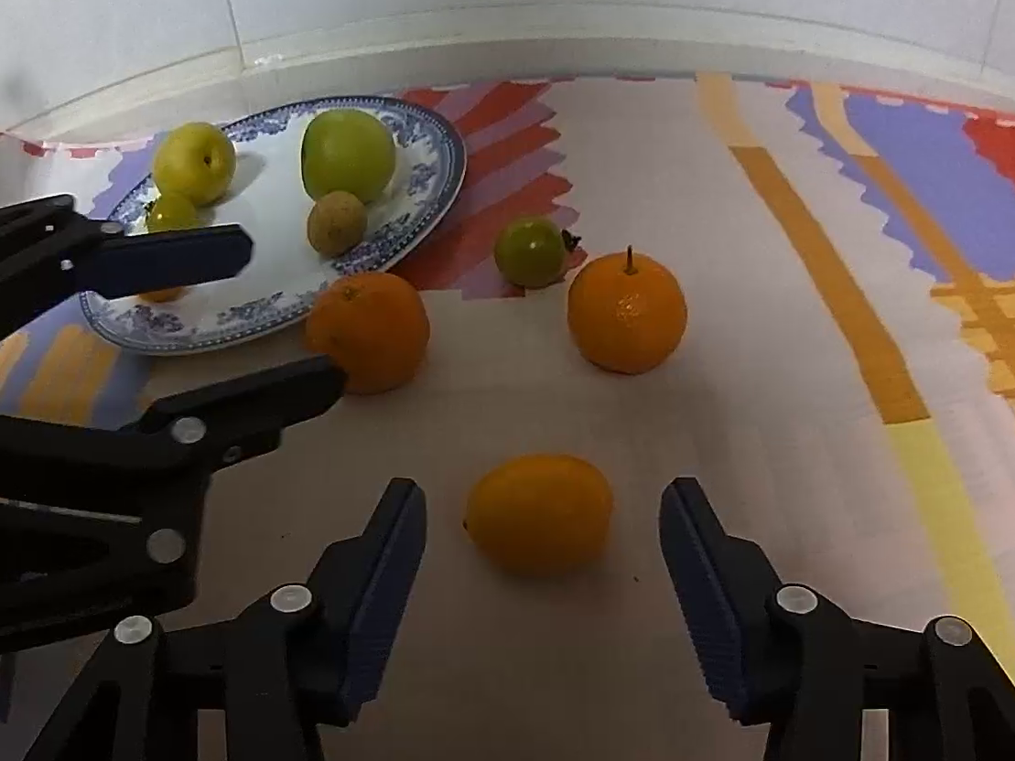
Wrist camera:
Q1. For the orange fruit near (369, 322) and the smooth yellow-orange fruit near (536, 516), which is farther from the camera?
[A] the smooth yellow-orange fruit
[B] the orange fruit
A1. B

